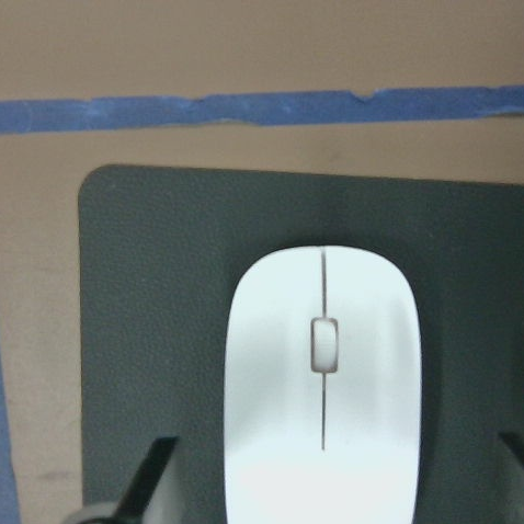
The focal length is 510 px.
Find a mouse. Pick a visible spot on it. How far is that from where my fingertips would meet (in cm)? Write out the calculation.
Where the fingertips would meet: at (334, 450), depth ~ 16.0 cm
Mouse: at (321, 377), depth ~ 14.9 cm
Forward = object depth - fingertip depth = 14.9 - 16.0 = -1.1 cm
Right of the fingertips ~ -0.5 cm
Down from the fingertips ~ -2.5 cm
Distance = sqrt(forward**2 + right**2 + down**2) = sqrt((-1.1)**2 + (-0.5)**2 + (-2.5)**2) = 2.8 cm
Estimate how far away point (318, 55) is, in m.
0.156
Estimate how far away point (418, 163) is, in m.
0.161
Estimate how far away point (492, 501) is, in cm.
17.7
